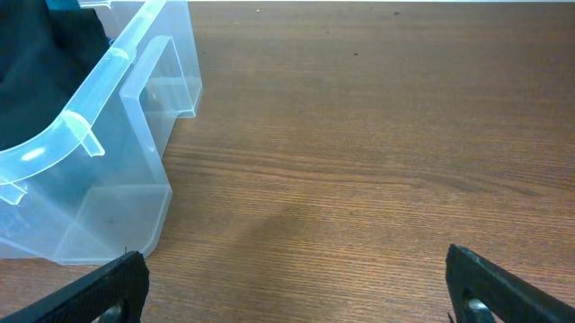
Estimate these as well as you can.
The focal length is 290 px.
What side-to-side motion aligns the claw with the black garment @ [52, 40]? Measure in inches.

Left: 8.7 inches

Can you tell how far the black garment is from the camera? Measure in inches.

About 10.7 inches

on the wrist cam picture how far up or down is the black garment from where the fingers aim
Measure in inches.

Up: 2.4 inches

